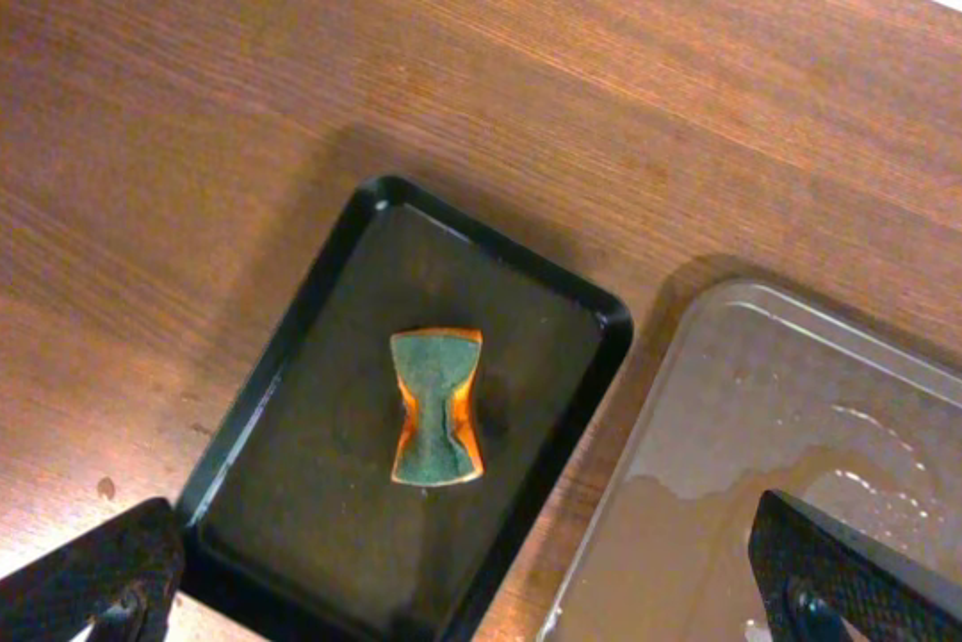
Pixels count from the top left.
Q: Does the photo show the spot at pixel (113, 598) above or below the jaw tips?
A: Below.
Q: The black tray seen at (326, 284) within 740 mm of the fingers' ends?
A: Yes.
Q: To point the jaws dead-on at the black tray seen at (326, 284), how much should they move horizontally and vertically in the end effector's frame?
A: Left: 94 mm, down: 72 mm.
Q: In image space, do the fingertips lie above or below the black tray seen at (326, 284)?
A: Below.
